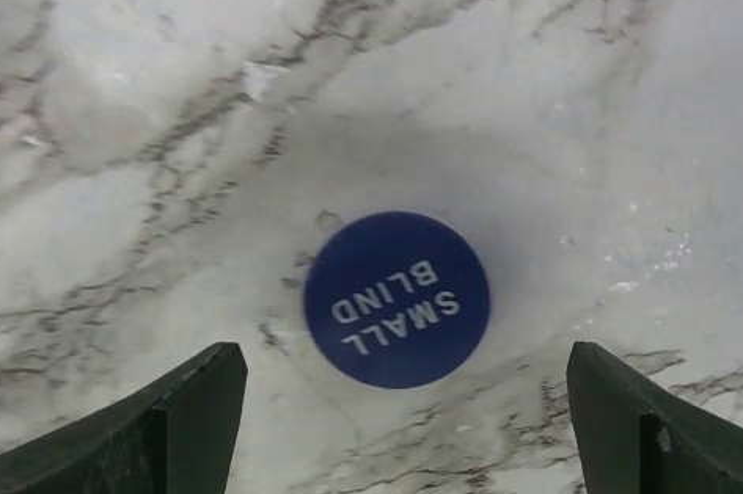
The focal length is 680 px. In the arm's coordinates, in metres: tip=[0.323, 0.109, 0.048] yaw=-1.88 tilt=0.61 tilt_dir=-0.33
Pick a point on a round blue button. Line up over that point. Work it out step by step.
Round blue button: pixel (398, 284)
Where the gripper would land: (411, 318)
Error right in the picture ≈ -0.003 m
Error up in the picture ≈ 0.010 m
Picture right, in the arm's axes = (cos(yaw), sin(yaw)) = (cos(-1.88), sin(-1.88)) = (-0.304, -0.953)
Picture up, in the arm's axes = (-sin(yaw), cos(yaw)) = (0.953, -0.304)
Move = error right × picture right + error up × picture up = -0.003 × (-0.304, -0.953) + 0.010 × (0.953, -0.304) = (0.010, 0.000) m
Goal = tip + move = (0.323, 0.109) + (0.010, 0.000) = (0.333, 0.109) m
Length of the move = √(0.010² + 0.000²) = 0.010 m
Already lined up (within 0.02 m)? 0.010 < 0.02, so yes
